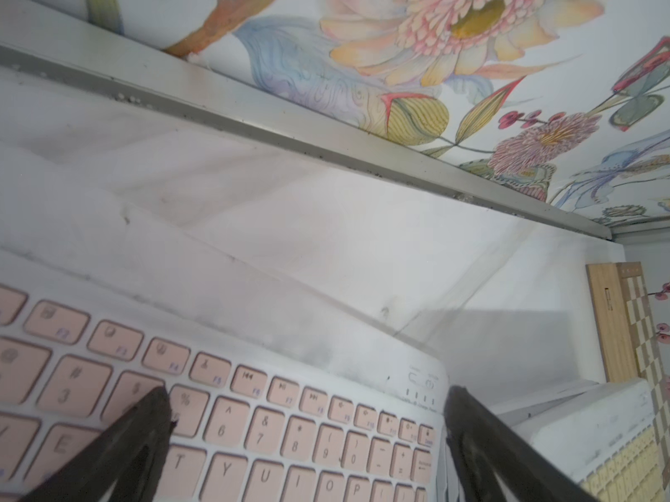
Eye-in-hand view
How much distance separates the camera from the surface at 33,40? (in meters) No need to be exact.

The camera is separated from the surface at 33,40 by 0.09m.

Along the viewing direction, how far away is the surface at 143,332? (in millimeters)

The surface at 143,332 lies at roughly 92mm from the camera.

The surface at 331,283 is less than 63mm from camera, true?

No

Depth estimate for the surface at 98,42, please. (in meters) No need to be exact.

In this image, the depth of the surface at 98,42 is roughly 0.11m.

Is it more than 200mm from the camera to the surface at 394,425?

No

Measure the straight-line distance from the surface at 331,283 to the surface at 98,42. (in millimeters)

The segment joining the surface at 331,283 and the surface at 98,42 has a length of 142mm.

